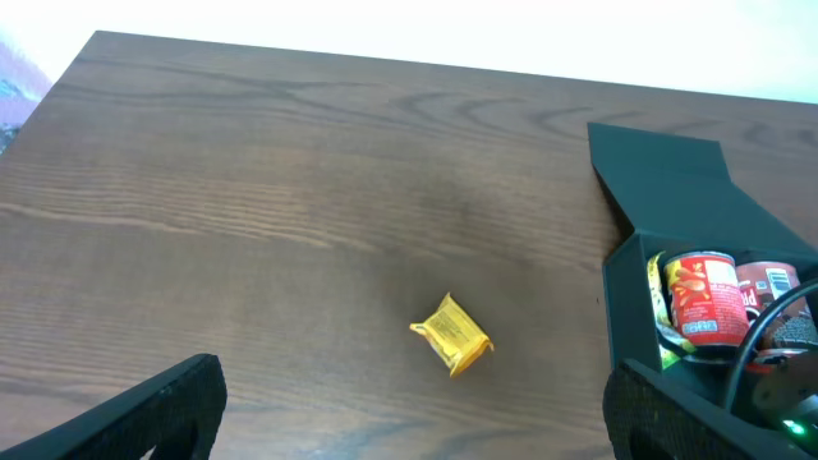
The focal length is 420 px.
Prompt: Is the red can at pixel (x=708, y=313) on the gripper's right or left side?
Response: Right.

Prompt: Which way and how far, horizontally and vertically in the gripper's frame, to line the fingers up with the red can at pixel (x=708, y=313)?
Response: The gripper should go 29.6 cm to the right and 18.3 cm down.

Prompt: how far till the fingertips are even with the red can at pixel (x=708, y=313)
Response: About 26.2 cm, forward only.

